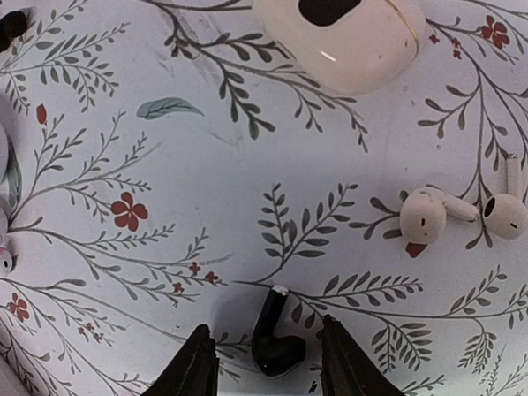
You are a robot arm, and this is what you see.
Prompt: Is the white earbud at x=426, y=208 closest to the left or right edge of the photo?
Response: right

Prompt: Would telling the robot to swing its gripper leftward in the camera frame send it toward it or away from it, with respect to the white earbud at x=426, y=208?
Response: away from it

